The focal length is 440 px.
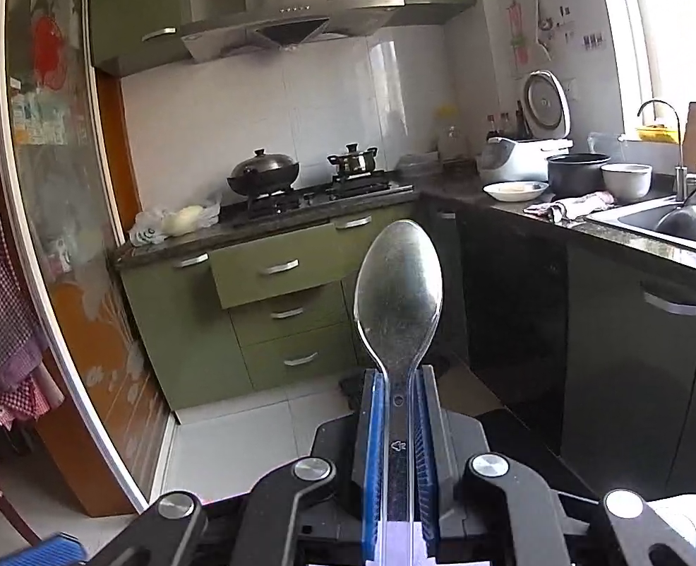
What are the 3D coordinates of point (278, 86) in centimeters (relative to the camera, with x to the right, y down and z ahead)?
(-36.0, -96.5, 198.4)

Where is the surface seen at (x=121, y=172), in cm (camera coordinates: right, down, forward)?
(-106.8, -50.4, 178.9)

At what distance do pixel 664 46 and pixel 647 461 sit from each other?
129.5cm

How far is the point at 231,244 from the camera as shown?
159.5 centimetres

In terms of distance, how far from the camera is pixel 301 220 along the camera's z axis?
1623 mm

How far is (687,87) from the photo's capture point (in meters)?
0.982

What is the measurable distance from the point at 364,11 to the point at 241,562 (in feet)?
6.353

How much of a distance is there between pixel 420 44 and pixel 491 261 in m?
1.436

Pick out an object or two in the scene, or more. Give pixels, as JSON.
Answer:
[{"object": "clear plastic spoon", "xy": [397, 287]}]

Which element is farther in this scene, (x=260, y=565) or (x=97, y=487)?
(x=97, y=487)

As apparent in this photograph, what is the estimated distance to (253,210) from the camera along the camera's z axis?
182.5cm

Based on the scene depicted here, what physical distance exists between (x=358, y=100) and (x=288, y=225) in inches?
35.19

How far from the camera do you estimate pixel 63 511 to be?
129.6cm

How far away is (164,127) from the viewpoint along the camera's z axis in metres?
1.922

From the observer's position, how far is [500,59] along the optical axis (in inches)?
66.58

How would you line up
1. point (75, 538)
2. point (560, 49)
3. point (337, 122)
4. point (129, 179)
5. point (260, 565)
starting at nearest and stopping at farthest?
point (260, 565), point (75, 538), point (560, 49), point (129, 179), point (337, 122)

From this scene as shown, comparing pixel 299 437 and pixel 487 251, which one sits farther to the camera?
pixel 299 437

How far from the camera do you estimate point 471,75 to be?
1.924 metres
